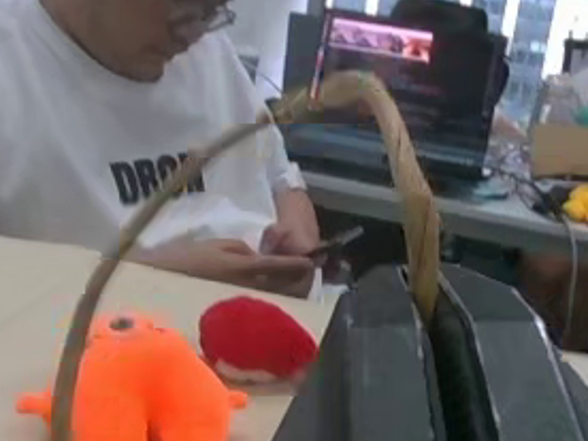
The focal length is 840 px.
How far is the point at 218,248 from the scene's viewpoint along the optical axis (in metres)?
0.81

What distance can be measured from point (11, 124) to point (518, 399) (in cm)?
85.1

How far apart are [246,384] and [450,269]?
38.9 centimetres

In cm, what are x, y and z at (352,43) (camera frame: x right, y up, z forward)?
(10.1, 30.1, 142.6)

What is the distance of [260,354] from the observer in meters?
0.48

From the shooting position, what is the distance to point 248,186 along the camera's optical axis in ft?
3.34

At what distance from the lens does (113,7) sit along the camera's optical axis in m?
0.87

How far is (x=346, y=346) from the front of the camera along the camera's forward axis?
0.07m

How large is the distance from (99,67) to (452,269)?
86.2cm

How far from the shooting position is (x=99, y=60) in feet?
2.98

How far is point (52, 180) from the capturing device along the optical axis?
871 millimetres

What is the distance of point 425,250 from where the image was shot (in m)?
0.09

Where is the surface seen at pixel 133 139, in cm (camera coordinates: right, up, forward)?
(-17.9, 9.1, 94.7)

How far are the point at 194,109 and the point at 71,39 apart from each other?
179mm
